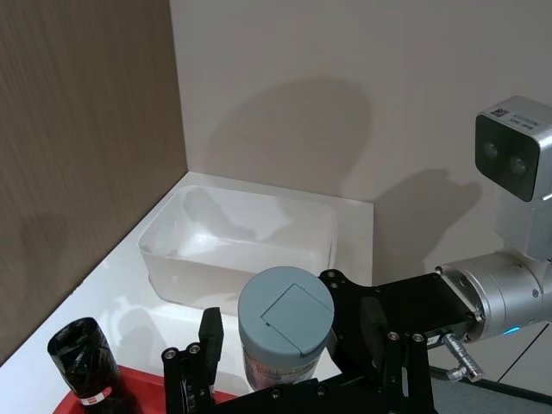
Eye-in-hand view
- Hey, which is nearer the camera, the point at 289,119 or the point at 535,352?
- the point at 289,119
- Is the point at 329,373 nearer to the camera than the point at 519,178, or the other way round?
- the point at 519,178
- Estimate the distance between the camera and the point at 416,216. Use centimeters.
- roughly 82.6 centimeters
- Depth of the point at 308,84 from the viewer in centimeters?
- roughly 72.1 centimeters
- The point at 133,122 closer than 40 centimeters to the lens?
- no
- Please give distance of the point at 535,352 from the point at 289,119. Use centimeters.
- roughly 96.3 centimeters
